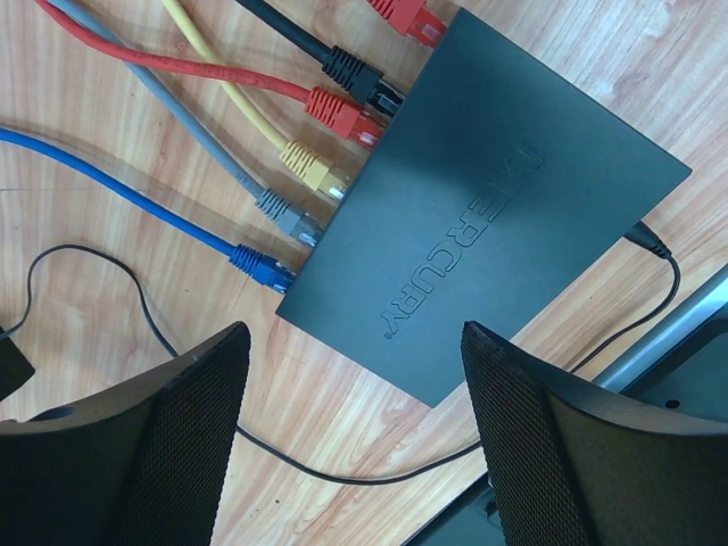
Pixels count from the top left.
Looking at the spot at pixel (281,504) and the spot at pixel (551,145), the one further back is the spot at pixel (281,504).
Looking at the spot at pixel (477,370) and the spot at pixel (598,218), the one further back is the spot at pixel (598,218).
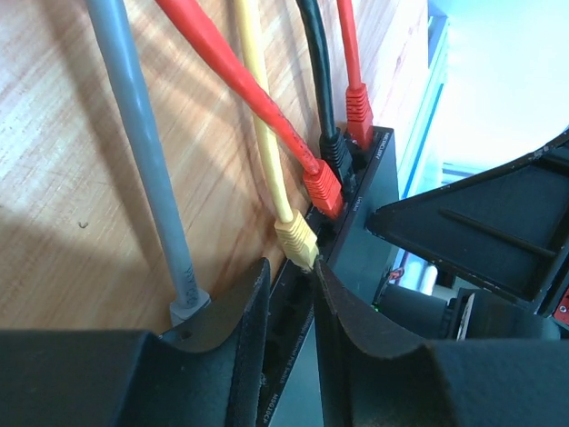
Looking at the spot at pixel (110,284) and the spot at pixel (322,95), the one further back is the spot at pixel (322,95).
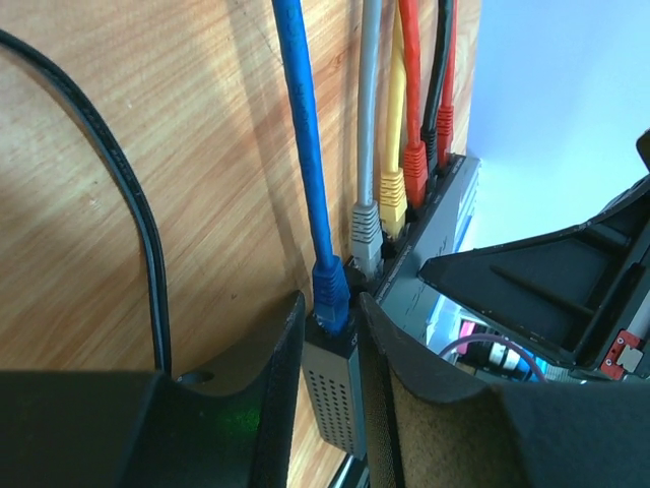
Looking at the spot at pixel (402,118) and the spot at pixel (339,317), the one further back is the spot at pixel (402,118).
